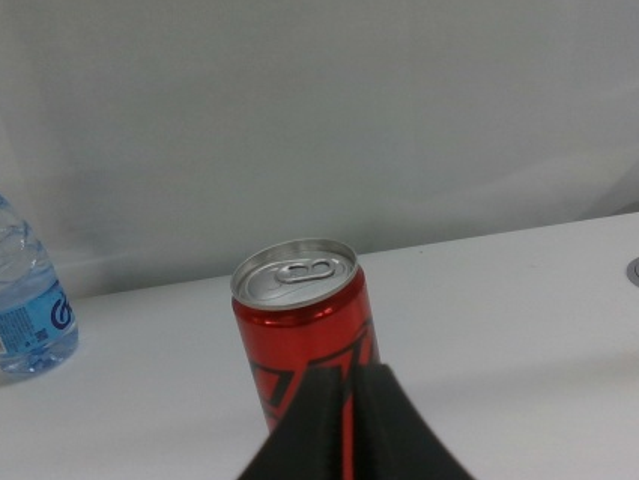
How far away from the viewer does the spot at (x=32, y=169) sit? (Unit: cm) Approx. 57.8 cm.
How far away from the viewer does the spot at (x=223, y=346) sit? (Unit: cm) Approx. 51.2 cm.
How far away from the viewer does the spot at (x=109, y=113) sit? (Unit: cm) Approx. 56.1 cm.
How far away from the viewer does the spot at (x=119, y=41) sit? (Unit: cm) Approx. 53.5 cm.
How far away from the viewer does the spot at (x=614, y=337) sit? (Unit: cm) Approx. 43.6 cm.
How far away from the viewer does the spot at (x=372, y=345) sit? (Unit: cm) Approx. 28.5 cm.
